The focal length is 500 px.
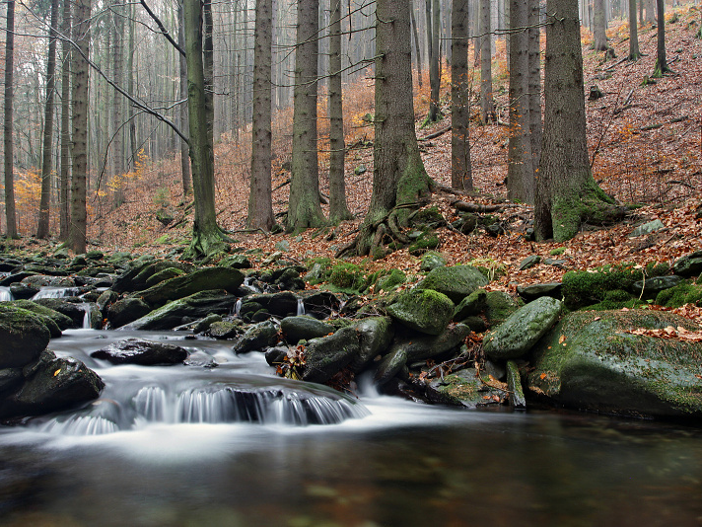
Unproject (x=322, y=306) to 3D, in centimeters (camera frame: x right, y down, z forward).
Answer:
(-45, 69, 793)

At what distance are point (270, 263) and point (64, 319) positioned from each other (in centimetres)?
415

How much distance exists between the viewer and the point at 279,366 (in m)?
6.17

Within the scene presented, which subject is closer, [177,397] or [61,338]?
[177,397]

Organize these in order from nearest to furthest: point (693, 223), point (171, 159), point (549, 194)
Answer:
point (693, 223) → point (549, 194) → point (171, 159)

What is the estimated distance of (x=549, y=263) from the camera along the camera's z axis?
7105mm

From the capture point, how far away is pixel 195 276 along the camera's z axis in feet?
28.8

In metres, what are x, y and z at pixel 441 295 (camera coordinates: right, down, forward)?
(1.13, 0.40, 6.25)

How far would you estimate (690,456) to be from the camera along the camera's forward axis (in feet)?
13.0

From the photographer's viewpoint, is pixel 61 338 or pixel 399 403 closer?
pixel 399 403

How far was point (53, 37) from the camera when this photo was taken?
7756mm

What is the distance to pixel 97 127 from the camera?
37.1m

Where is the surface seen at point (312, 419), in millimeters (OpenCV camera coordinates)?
(-411, 1643, 5206)

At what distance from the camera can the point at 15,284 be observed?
9.95 meters

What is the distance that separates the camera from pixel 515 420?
200 inches

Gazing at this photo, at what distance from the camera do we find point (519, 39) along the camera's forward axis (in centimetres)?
1261

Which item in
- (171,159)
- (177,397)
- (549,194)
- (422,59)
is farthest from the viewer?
(422,59)

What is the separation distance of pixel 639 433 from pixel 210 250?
10040 mm

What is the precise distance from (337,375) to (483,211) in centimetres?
510

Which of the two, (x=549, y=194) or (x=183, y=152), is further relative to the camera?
(x=183, y=152)

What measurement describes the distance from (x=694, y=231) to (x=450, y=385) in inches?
151

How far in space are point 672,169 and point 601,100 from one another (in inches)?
360

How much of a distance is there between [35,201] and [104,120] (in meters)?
12.7
